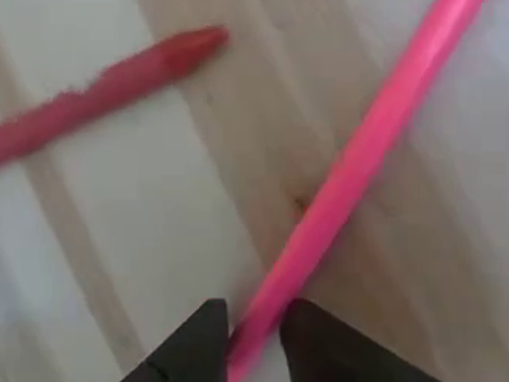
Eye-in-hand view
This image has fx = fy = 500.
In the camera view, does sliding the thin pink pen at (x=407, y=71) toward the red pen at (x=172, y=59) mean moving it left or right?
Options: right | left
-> left
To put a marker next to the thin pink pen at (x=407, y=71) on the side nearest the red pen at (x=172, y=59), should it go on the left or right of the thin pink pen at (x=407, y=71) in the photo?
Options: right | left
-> left
